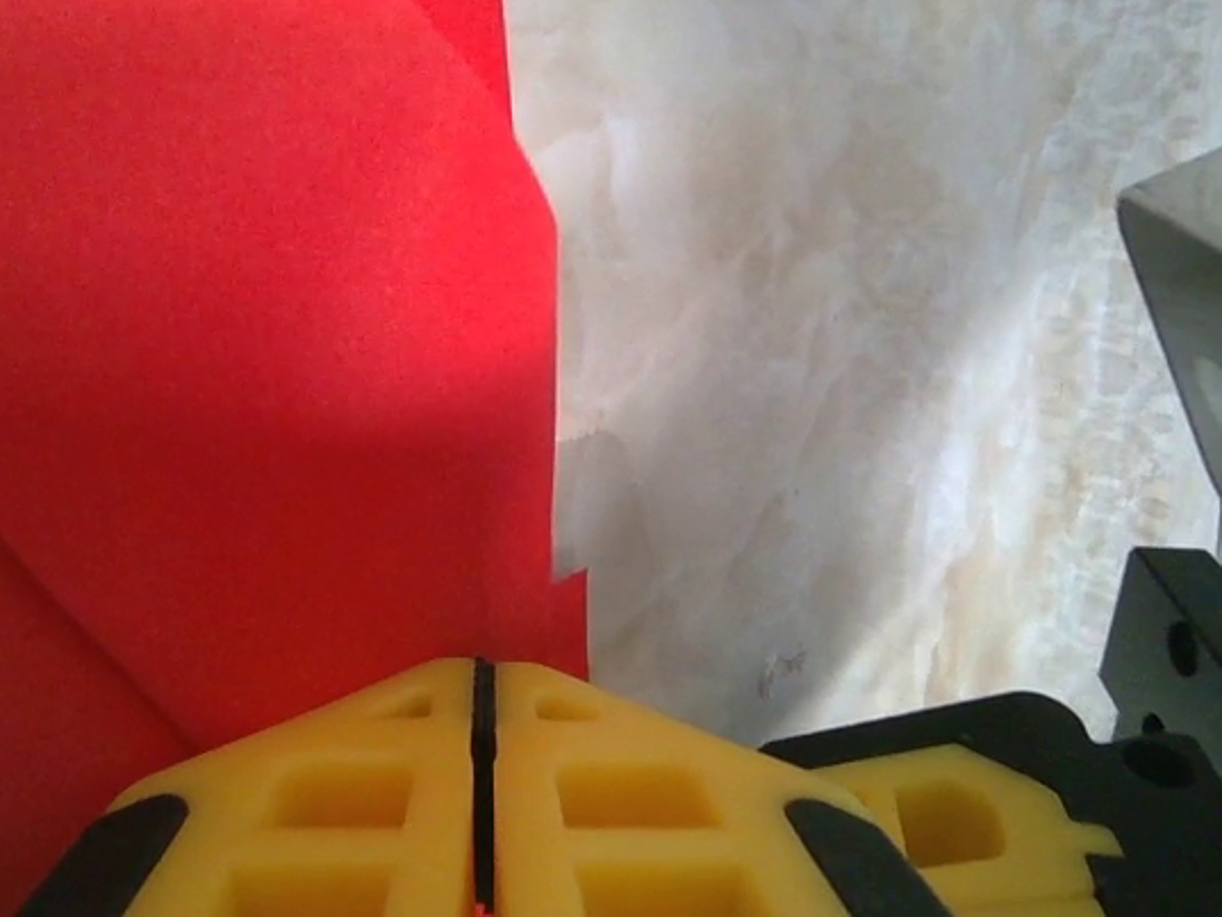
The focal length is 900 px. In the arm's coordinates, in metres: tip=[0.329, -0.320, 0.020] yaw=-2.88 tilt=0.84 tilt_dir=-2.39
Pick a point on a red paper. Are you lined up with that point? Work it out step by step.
Red paper: pixel (158, 205)
Going straight down, the gripper lands at: (455, 690)
Gap right in the image ≈ -0.033 m
Gap up in the image ≈ 0.049 m
Image right, in the arm's axes = (cos(yaw), sin(yaw)) = (cos(-2.88), sin(-2.88)) = (-0.966, -0.259)
Image up, in the arm's axes = (-sin(yaw), cos(yaw)) = (0.259, -0.966)
Move = gap right × image right + gap up × image up = -0.033 × (-0.966, -0.259) + 0.049 × (0.259, -0.966) = (0.045, -0.039) m
Target = tip + move = (0.329, -0.320) + (0.045, -0.039) = (0.374, -0.359) m
Distance to move = √(0.045² + (-0.039)²) = 0.060 m
Lined up (within 0.02 m)? 0.060 ≥ 0.02, so no
